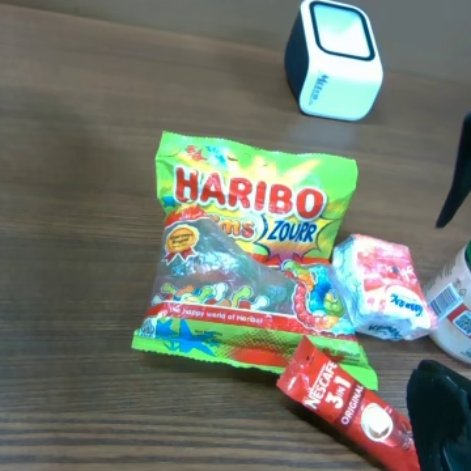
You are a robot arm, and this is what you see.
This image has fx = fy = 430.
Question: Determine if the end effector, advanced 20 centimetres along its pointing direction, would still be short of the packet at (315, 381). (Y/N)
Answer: N

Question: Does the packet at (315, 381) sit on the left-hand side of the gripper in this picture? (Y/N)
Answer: N

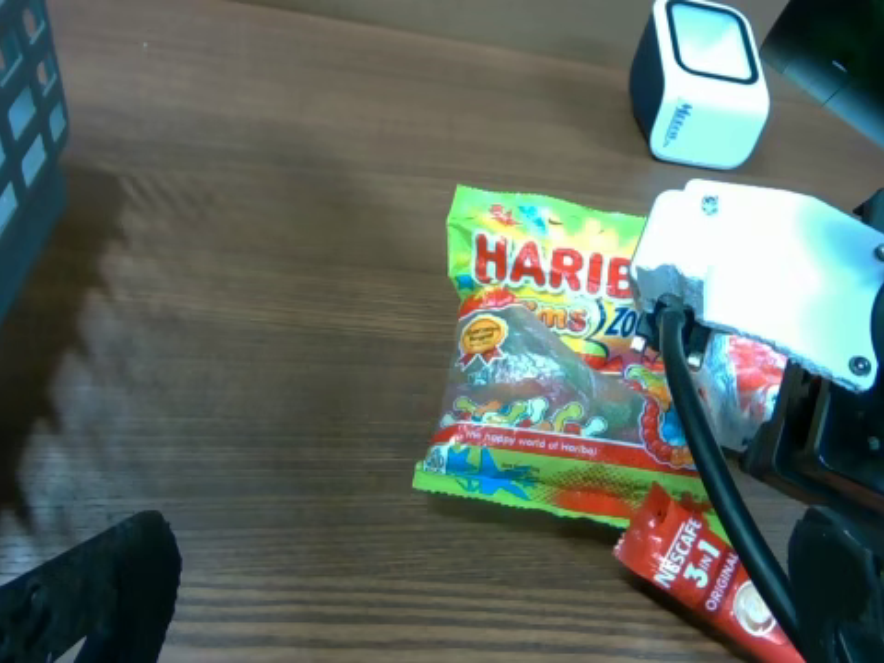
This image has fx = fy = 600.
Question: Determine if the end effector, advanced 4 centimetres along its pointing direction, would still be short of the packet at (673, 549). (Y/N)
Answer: Y

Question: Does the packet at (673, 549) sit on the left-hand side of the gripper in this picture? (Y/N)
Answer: N

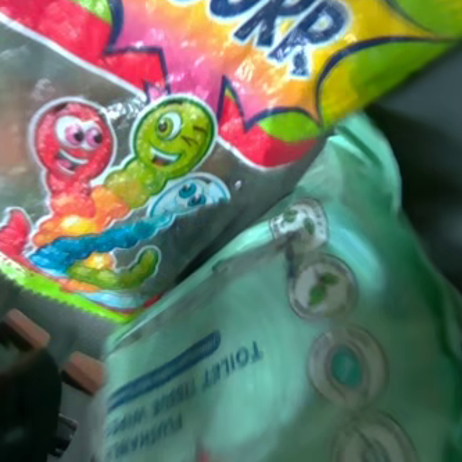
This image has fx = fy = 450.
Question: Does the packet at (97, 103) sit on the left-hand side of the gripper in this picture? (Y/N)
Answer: Y

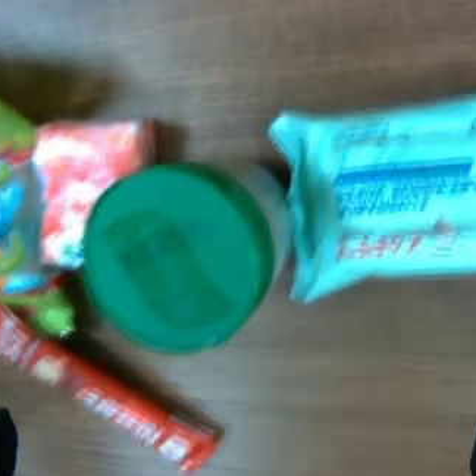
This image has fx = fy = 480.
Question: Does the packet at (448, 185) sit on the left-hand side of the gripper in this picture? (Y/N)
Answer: N

